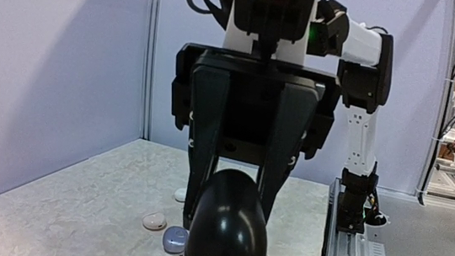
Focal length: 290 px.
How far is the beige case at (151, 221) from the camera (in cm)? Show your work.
Actual size ≈ 4.9 cm
Opposite edges: (142, 221), (166, 221)
Size in the image = 166 - 142 = 24 px
Distance from the camera = focal length * actual size / size in the image = 290 * 4.9 / 24 = 59.2 cm
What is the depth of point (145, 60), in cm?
104.9
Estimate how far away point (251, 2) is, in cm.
11.9
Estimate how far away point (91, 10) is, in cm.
75.2
